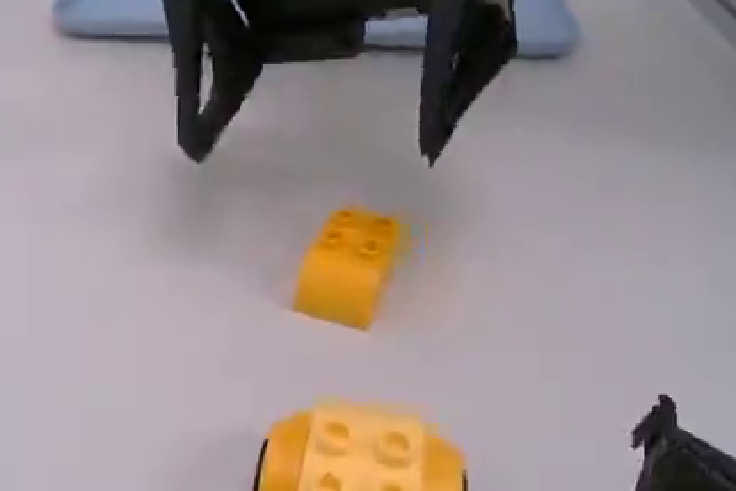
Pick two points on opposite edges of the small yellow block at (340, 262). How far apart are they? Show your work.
Actual span ≈ 3.3 cm
Edge pixels: (309, 250), (385, 281)
Span in pixels = √((385 - 309)² + (281 - 250)²) = 82 px
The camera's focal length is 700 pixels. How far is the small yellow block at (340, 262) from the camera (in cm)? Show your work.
Distance = focal length × actual span / span in pixels = 700 × 3.3 / 82 = 28.2 cm
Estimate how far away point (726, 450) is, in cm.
23.3
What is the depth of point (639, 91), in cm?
44.1
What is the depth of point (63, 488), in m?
0.220
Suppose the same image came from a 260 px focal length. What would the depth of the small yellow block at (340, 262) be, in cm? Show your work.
Distance = focal length × actual span / span in pixels = 260 × 3.3 / 82 = 10.5 cm
